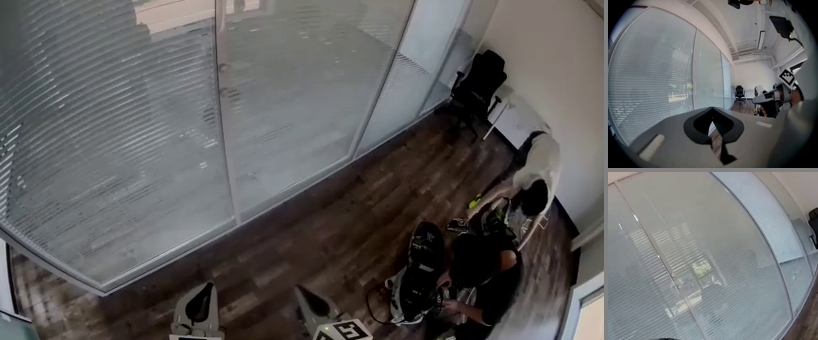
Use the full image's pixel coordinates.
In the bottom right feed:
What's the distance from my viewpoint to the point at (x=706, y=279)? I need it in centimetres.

The camera is 69.0 centimetres from the point at (x=706, y=279).

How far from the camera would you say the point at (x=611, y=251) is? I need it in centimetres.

48.7 centimetres from the camera.

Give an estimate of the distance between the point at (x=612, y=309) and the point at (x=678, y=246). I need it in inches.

Around 22.7 inches.

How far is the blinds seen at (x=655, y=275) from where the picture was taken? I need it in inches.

I'd say 22.1 inches.

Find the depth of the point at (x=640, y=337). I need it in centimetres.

Around 39.1 centimetres.

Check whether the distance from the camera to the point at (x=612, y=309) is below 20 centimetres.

No.

